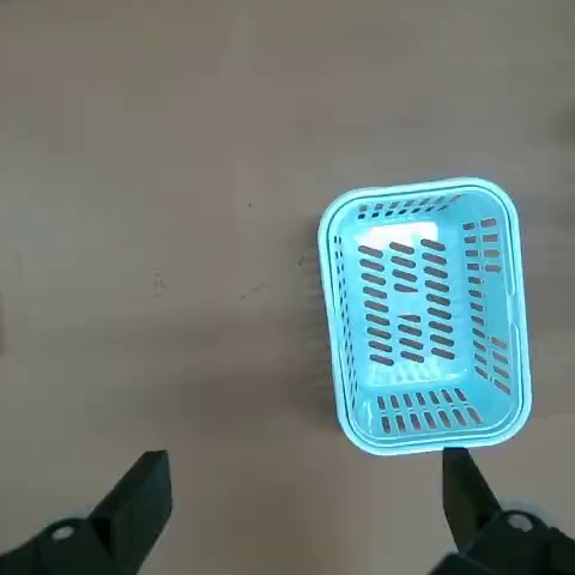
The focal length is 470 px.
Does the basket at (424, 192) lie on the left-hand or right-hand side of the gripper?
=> Confirmed: right.
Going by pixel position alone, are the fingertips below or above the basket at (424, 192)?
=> In the 2D image, the fingertips are below the basket at (424, 192).
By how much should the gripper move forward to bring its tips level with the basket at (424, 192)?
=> 31.9cm along the approach axis.
